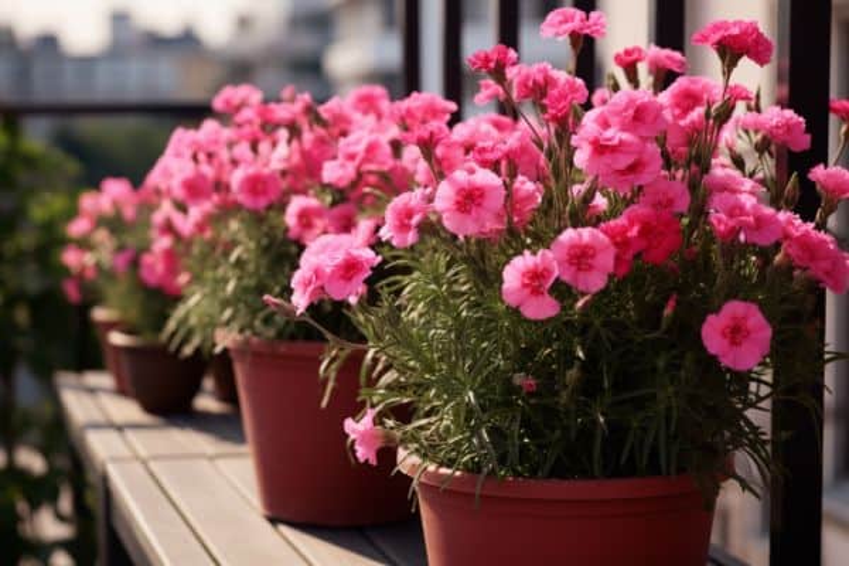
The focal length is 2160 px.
| the pot rim at (545, 486) z-depth | 1.3 meters |
| pixel (470, 415) depth estimate | 1.4 meters |
| farther from viewpoint the flower pot with plant at (255, 259) vs the pink bloom cluster at (736, 40) | the flower pot with plant |
| distance camera to the terracotta pot at (310, 439) | 1.7 meters |
| the pink flower at (614, 153) camera distance | 1.3 meters |
| distance camera to pixel (534, 207) | 1.4 meters |
